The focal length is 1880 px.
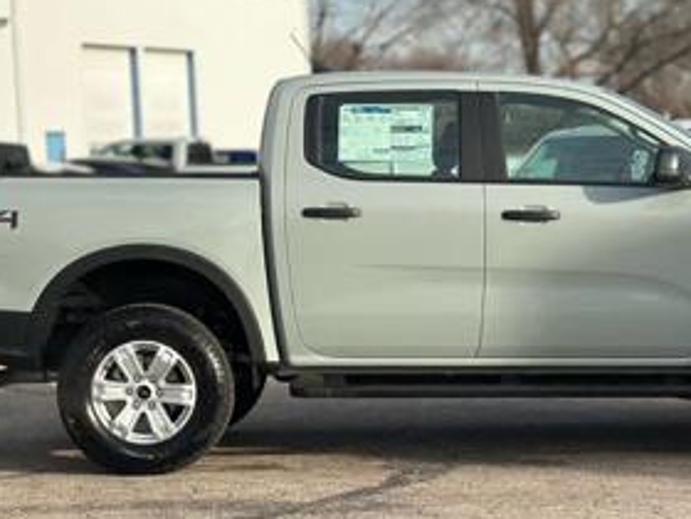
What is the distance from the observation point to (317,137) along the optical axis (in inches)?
359

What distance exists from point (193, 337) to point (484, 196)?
5.04 feet

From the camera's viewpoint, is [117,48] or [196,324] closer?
[196,324]

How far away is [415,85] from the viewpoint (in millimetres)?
9136

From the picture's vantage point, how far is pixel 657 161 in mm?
8845

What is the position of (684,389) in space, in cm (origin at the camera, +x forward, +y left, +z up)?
(894, -163, -62)

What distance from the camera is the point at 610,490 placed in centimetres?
845

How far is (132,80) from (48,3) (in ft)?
13.8

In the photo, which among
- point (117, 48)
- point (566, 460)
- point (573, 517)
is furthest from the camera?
point (117, 48)

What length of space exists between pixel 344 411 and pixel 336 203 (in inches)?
103

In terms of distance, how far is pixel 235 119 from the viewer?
56580mm

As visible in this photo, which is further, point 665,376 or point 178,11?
point 178,11

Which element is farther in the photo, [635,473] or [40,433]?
[40,433]

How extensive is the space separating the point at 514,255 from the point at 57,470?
2542mm

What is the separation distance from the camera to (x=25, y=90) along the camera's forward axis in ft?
156

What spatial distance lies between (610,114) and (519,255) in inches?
32.6

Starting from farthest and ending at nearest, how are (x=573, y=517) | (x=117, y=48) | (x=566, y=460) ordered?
1. (x=117, y=48)
2. (x=566, y=460)
3. (x=573, y=517)

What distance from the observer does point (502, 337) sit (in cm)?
895

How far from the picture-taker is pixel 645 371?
29.4 ft

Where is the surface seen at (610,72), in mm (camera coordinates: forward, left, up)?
(68898, -9760, 6862)

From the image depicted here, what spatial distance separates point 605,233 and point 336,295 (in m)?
1.32

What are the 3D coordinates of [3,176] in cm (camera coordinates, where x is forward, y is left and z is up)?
(938, 168, 40)

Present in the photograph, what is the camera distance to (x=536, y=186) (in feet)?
29.4
